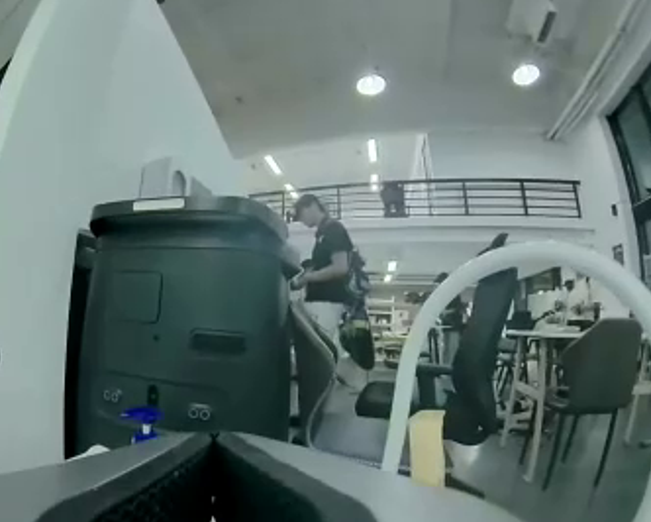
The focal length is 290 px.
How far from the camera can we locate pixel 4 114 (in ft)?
1.249

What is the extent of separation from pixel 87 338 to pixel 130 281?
20.5 cm

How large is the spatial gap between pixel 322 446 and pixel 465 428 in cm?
68.5

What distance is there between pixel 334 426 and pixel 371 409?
0.943 feet

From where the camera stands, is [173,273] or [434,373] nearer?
[173,273]

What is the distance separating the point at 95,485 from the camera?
1.76 inches

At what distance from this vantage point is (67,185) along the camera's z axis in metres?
0.532

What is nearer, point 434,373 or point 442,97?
point 434,373

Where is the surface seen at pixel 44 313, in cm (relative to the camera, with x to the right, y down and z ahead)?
(-61.6, 11.0, 45.4)

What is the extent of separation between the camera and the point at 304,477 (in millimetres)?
71

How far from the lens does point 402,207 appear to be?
607.2cm

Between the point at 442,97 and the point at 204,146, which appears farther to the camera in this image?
the point at 442,97

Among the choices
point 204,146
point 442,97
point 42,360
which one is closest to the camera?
point 42,360

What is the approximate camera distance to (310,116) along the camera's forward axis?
604.7 cm

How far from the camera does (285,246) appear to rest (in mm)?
752

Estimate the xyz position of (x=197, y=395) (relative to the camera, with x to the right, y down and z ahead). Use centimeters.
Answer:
(-26.3, 29.4, 55.7)

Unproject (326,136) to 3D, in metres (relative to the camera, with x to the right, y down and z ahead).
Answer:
(0.113, -2.627, 6.308)

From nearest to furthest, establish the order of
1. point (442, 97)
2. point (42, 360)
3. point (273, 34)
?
point (42, 360) < point (273, 34) < point (442, 97)

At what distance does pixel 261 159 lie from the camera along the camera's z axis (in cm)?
652.3

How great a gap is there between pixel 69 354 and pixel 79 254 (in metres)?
0.366

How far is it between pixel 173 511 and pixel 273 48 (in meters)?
5.702

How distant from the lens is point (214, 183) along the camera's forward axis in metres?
3.026

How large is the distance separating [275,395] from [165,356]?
0.888 feet
